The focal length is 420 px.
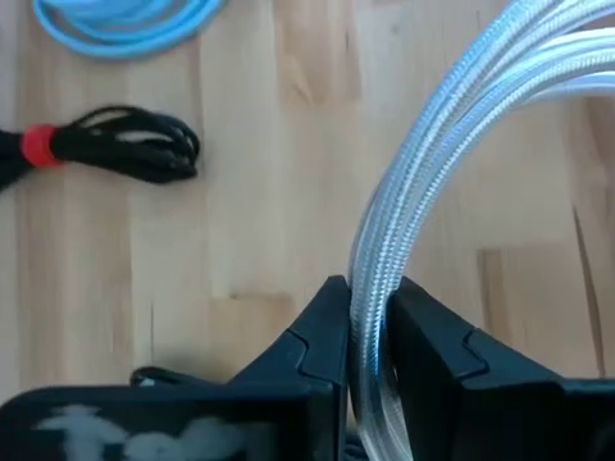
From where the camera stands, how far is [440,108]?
8.8 cm

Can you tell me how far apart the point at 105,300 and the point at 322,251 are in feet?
0.409

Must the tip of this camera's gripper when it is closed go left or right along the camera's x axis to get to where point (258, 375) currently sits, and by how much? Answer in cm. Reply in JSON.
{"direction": "left", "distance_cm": 2.5}

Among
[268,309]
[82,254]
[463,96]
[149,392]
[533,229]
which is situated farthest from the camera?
[82,254]

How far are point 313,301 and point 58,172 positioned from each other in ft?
0.730

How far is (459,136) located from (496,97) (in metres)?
0.012

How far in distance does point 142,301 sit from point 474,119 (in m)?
0.196

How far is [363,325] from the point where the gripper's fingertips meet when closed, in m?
0.022

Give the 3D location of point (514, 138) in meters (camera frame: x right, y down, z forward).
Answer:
(0.095, -0.042, 0.184)

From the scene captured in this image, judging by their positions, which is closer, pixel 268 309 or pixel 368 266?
pixel 368 266

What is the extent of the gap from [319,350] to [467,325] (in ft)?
0.095

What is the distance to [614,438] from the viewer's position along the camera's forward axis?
34 mm

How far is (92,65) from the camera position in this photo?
0.251 meters

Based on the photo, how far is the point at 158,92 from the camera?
237 mm

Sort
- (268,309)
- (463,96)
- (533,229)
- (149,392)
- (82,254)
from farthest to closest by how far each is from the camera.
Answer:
(82,254) > (268,309) > (533,229) > (463,96) > (149,392)

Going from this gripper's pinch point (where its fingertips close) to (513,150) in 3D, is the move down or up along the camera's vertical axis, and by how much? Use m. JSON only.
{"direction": "up", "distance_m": 0.055}

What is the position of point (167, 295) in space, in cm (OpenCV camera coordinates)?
(-7.4, 3.4, 22.4)

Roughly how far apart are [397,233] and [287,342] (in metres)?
0.034

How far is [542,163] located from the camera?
0.179 m

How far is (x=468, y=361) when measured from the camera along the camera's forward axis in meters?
0.063

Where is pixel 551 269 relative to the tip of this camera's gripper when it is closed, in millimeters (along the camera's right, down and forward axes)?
(90, -1, 67)

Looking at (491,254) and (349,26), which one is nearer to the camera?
(491,254)

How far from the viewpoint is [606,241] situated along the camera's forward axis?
0.170 m

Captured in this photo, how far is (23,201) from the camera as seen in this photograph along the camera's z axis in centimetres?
25.5

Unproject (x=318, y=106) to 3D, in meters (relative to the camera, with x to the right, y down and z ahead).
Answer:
(0.006, -0.063, 0.211)

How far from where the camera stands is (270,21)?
0.222 meters

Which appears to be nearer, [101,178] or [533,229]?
[533,229]
